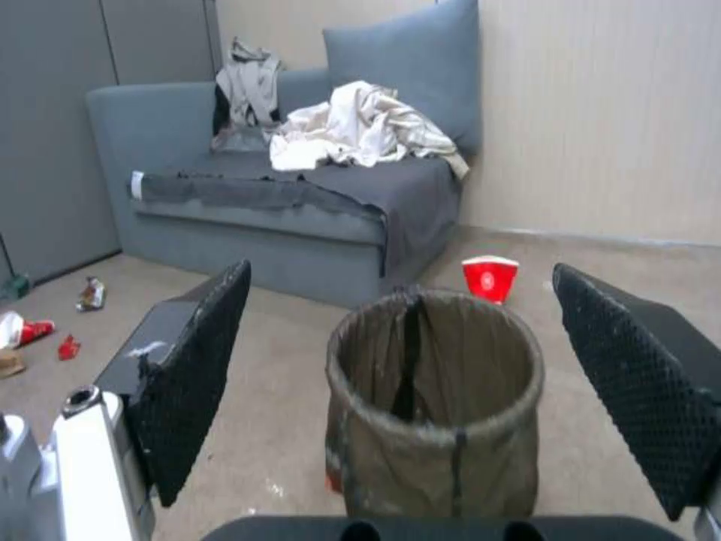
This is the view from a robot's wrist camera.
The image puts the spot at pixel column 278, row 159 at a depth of 1.31 m.
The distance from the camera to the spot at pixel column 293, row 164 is 1.26 m.
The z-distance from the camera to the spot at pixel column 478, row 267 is 1.05 m.
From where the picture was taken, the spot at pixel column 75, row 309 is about 1.28 m away.
